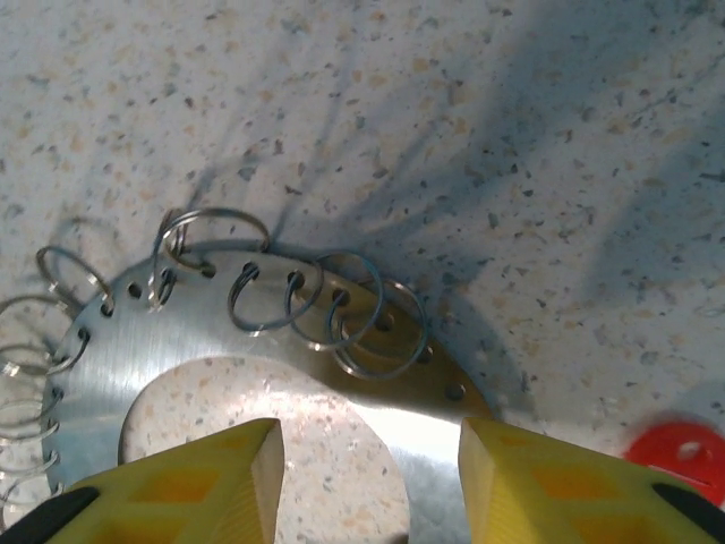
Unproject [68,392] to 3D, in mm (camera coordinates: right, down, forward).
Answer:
(-88, 35, 131)

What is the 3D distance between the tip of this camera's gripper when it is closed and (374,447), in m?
0.02

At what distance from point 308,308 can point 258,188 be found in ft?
0.10

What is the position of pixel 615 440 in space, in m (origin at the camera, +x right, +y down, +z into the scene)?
(0.057, 0.037, 0.099)

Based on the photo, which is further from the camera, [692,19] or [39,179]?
[39,179]

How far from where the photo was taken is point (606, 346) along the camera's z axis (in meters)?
0.10

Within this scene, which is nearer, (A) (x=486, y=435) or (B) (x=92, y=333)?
(A) (x=486, y=435)

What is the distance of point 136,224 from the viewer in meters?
0.11

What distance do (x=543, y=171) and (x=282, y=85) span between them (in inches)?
2.31

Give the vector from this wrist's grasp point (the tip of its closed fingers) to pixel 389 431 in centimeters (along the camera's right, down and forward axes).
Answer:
(0.5, 0.4, 1.7)

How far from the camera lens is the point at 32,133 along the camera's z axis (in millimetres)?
114

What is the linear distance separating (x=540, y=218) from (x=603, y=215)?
0.039 feet

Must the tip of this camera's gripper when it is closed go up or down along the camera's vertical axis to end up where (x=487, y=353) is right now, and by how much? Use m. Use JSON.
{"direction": "up", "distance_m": 0.017}

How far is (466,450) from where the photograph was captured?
3.51 inches

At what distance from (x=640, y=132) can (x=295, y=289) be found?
0.08 meters

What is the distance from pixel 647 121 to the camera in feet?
0.28

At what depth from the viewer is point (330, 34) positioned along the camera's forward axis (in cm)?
9.3

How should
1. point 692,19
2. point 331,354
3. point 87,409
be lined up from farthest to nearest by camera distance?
point 87,409 → point 331,354 → point 692,19

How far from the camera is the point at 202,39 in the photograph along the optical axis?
99 millimetres

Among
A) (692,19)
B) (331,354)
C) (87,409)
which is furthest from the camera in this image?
(87,409)

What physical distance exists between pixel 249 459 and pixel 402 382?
4.4cm

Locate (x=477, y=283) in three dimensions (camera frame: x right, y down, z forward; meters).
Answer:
(0.025, 0.002, 0.098)

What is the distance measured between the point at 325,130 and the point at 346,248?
26 mm

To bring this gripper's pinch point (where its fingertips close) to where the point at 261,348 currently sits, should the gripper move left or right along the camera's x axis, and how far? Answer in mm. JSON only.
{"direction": "left", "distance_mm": 28}

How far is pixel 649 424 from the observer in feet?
0.32

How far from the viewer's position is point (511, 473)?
67 mm

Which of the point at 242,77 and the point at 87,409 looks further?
the point at 87,409
